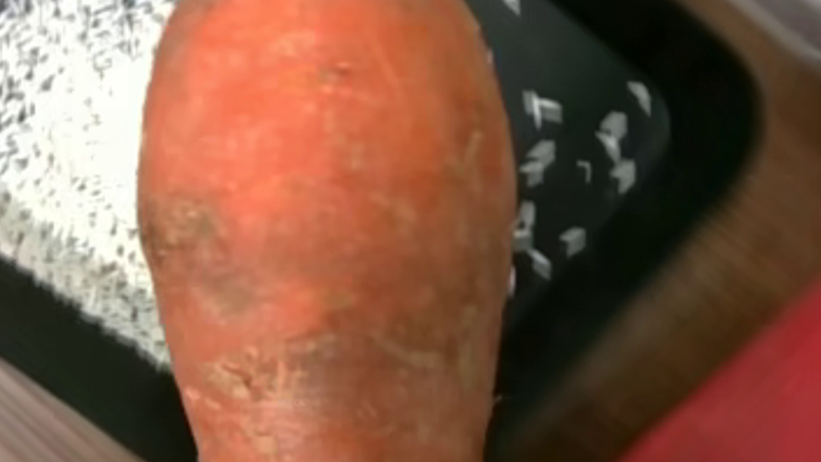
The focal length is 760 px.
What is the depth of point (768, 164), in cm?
23.0
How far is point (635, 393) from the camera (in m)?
0.250
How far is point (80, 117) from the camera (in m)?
0.237
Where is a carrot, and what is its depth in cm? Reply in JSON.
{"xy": [330, 157], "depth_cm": 6.9}
